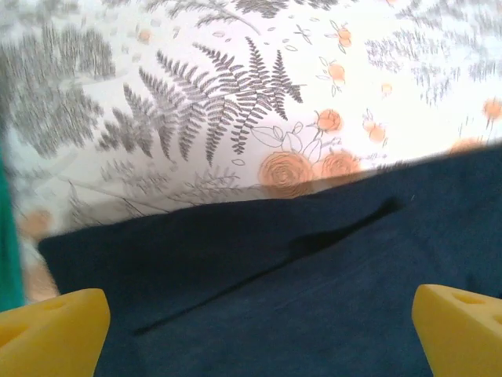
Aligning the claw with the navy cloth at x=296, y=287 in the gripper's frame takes 2.4 cm to the right and 6.3 cm down.
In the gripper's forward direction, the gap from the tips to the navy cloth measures 7.2 cm.
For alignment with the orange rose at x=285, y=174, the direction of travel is right.
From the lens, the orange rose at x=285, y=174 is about 22.4 cm away.
